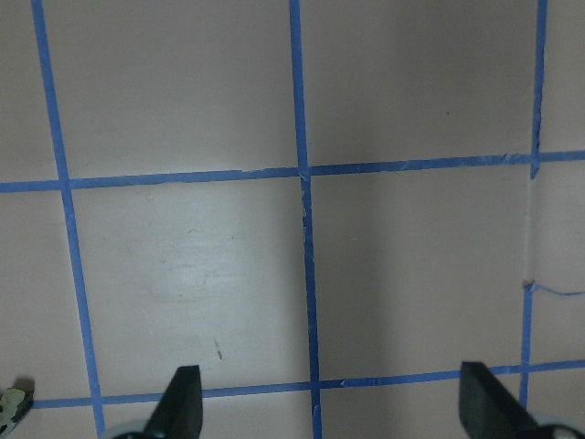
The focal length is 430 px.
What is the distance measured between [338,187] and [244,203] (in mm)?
98

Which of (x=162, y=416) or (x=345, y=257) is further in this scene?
(x=345, y=257)

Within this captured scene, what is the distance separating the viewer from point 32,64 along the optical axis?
393 mm

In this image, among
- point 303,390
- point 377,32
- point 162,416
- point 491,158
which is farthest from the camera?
point 303,390

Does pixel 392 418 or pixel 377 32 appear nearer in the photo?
pixel 377 32

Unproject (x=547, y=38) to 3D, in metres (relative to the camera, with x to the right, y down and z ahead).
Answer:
(0.241, -0.177, 0.414)

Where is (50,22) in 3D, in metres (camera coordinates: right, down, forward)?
(-0.226, -0.180, 0.385)

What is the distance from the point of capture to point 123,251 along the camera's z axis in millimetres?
443

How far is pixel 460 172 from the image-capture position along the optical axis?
1.457 ft

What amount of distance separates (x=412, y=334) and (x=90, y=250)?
0.36m

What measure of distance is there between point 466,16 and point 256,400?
462 mm

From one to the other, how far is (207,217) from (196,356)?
0.526 ft

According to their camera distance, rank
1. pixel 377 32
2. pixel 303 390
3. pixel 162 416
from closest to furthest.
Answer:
pixel 162 416 < pixel 377 32 < pixel 303 390

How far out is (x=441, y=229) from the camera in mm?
459

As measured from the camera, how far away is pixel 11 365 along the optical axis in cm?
46.4

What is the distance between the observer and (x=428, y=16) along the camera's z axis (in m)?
0.40

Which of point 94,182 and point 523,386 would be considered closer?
point 94,182

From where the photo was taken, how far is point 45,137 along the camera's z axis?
41.1 centimetres

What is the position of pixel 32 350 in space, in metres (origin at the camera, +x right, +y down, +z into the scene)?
(-0.290, 0.141, 0.462)

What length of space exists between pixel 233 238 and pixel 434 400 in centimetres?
31.5

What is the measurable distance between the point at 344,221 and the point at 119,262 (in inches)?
9.40

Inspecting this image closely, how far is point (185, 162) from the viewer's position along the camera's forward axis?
424 millimetres

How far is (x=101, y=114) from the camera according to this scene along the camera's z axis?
40.8 centimetres
